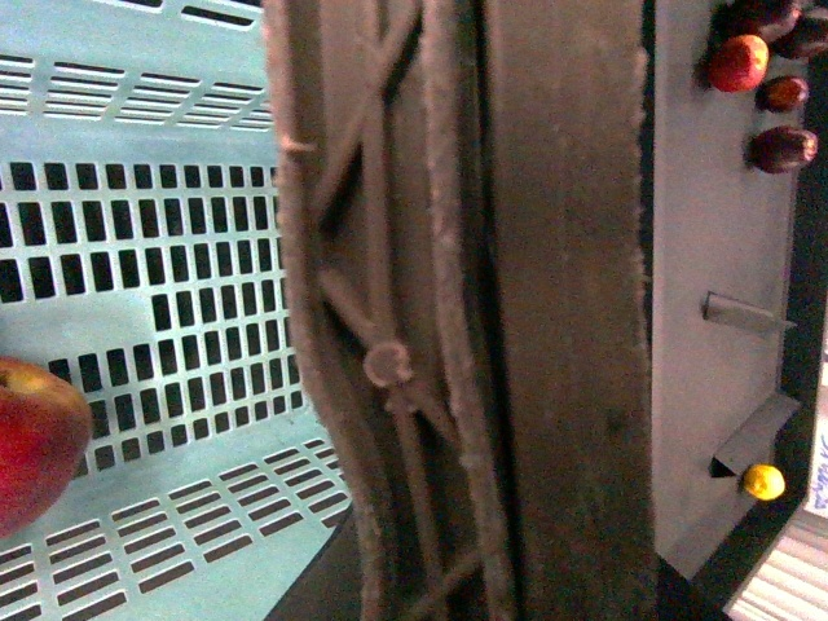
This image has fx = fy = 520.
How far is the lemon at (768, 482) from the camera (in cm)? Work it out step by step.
Actual span ≈ 8.0 cm
Edges: (743, 482), (784, 482)
Span in the image = 784 − 743 = 41 px
Depth = focal length × actual span ÷ span in the image = 520 × 8.0 ÷ 41 = 101.5 cm
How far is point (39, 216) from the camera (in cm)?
25.2
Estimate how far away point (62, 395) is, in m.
0.251
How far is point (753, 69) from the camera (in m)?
0.697
